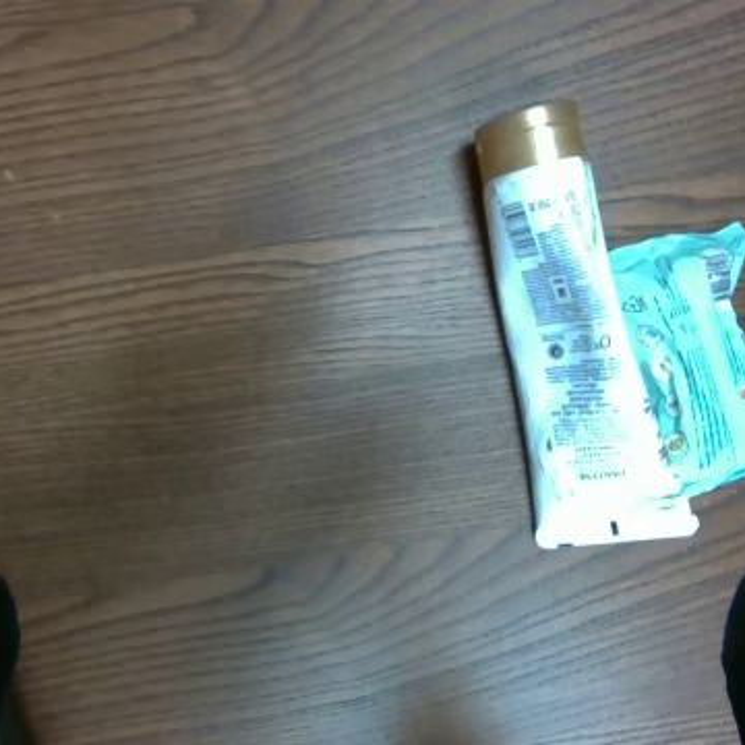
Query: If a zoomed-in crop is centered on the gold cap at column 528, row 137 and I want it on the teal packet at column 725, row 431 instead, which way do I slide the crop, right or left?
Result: right
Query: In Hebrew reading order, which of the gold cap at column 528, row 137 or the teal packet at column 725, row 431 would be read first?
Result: the teal packet
